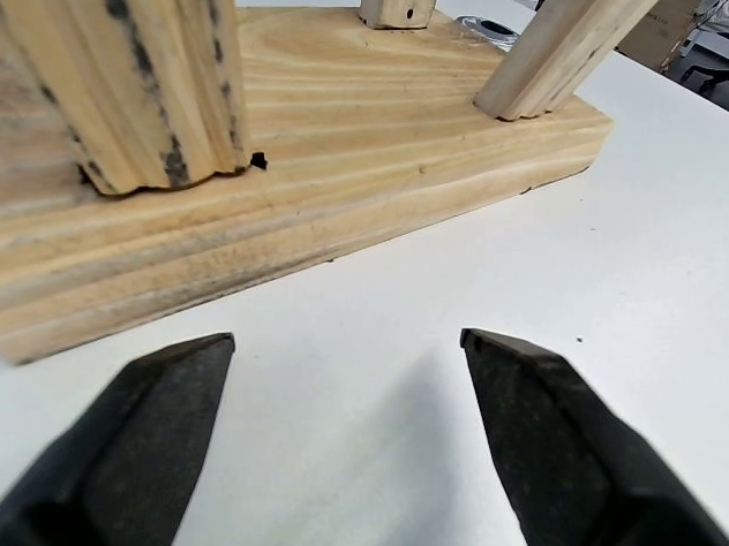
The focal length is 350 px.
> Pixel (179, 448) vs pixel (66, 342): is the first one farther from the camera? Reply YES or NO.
NO
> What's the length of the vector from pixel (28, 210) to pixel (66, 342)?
3.7 centimeters
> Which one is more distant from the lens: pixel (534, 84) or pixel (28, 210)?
Pixel (534, 84)
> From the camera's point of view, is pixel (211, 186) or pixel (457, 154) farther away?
Pixel (457, 154)
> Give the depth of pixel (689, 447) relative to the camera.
11.4 centimeters
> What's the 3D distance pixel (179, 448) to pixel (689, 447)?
15.6 centimeters
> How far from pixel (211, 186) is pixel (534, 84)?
14.5 centimeters
